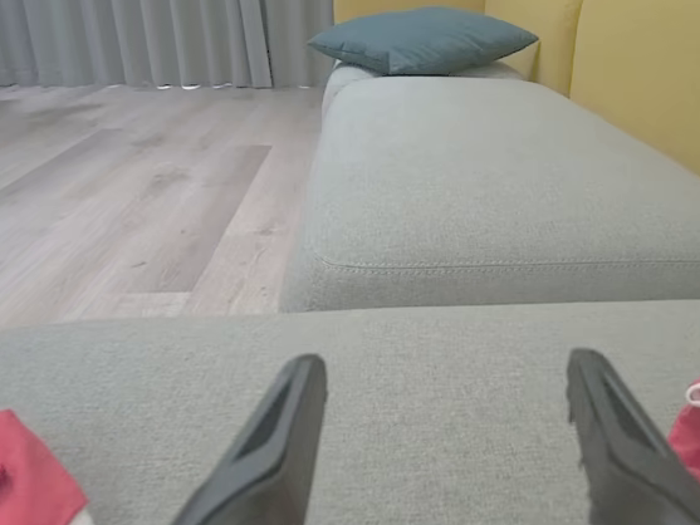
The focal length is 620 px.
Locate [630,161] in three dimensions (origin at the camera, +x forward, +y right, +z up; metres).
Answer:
(0.812, 0.384, 0.141)

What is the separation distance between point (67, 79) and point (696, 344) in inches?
156.87

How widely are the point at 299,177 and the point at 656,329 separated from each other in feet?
5.637

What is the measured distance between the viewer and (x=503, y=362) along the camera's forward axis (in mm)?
350

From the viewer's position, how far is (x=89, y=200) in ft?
6.130

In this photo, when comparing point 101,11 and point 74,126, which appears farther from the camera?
point 101,11

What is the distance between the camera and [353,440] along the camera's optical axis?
293mm

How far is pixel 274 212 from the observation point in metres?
1.736

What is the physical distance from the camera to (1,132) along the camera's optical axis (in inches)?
106.02

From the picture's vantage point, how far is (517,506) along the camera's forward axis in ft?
0.794

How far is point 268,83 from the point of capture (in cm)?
368.3

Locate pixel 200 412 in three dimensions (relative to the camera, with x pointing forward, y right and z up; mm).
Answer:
(327, -77, -78)

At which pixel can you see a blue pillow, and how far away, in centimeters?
[424,42], 161.7 centimeters

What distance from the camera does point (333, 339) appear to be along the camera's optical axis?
39.8 centimetres

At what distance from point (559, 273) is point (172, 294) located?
3.004ft

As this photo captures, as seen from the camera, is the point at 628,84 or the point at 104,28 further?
the point at 104,28

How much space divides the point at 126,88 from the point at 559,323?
12.205 ft

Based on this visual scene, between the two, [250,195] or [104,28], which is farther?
[104,28]
